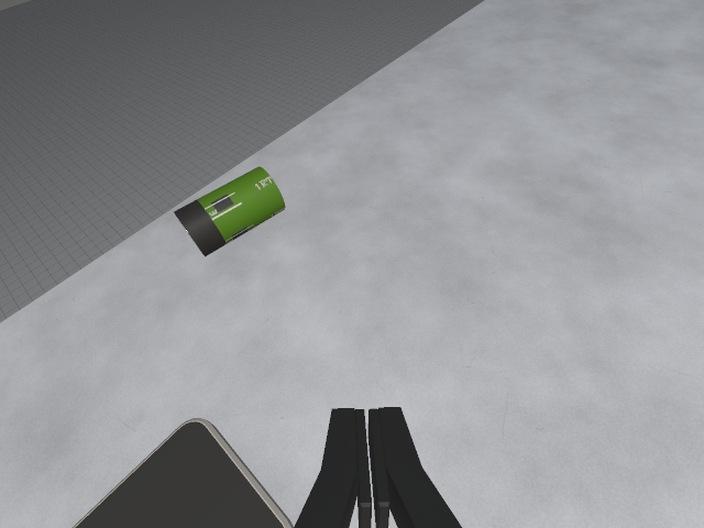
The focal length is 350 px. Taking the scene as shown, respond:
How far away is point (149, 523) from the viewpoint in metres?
0.139

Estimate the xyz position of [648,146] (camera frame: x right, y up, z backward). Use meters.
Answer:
(0.213, 0.084, -0.255)

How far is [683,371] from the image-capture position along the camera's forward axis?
0.162 meters

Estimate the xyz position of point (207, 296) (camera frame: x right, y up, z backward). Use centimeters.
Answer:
(-8.7, -2.0, -21.3)

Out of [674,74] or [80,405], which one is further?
[674,74]

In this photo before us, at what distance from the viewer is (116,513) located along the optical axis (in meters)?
0.142

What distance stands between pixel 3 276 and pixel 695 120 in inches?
62.36

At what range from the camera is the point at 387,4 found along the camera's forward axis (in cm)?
216.8

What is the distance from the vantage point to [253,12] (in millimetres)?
2320

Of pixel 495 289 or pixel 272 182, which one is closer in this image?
pixel 495 289

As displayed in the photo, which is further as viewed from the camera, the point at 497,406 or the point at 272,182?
the point at 272,182

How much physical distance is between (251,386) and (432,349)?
3.66 inches

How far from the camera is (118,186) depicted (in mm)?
1322

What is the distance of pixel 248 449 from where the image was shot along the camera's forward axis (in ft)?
0.524

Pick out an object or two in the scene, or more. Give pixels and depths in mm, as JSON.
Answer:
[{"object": "battery", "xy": [231, 210], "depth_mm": 216}]

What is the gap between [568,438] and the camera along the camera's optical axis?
0.150 m

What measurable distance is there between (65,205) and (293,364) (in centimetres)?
151.9

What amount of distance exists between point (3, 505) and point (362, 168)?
26.7 centimetres
